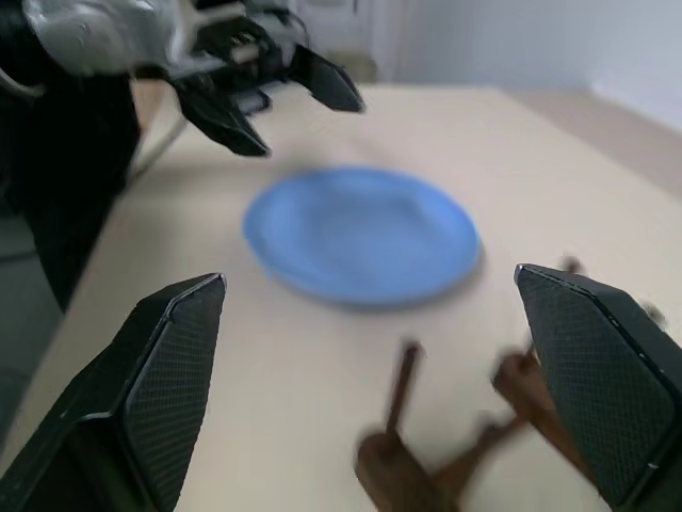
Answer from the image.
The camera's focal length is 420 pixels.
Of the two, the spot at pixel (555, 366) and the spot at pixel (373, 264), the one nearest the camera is the spot at pixel (555, 366).
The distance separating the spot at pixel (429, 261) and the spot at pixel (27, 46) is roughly 329 mm.
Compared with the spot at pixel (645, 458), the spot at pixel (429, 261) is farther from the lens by 266 mm.
